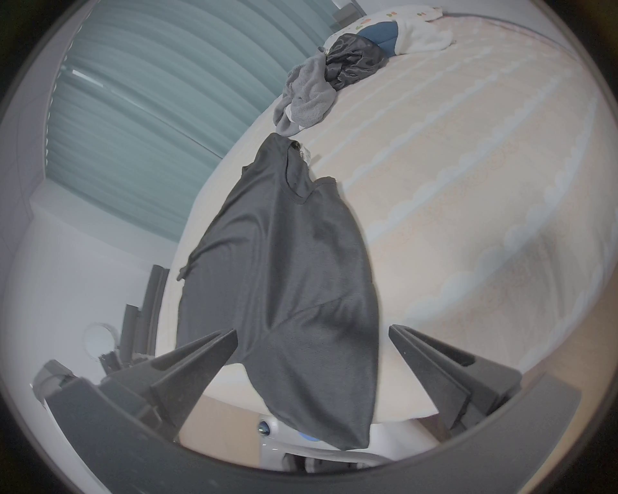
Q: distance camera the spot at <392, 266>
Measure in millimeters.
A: About 123 mm from the camera.
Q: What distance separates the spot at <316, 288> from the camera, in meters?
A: Somewhere near 0.16 m.
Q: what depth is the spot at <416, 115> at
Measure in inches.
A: Maybe 6 in.
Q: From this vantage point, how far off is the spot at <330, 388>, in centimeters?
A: 11 cm, roughly.
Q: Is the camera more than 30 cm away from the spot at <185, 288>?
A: Yes
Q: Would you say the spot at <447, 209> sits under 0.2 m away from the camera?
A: Yes
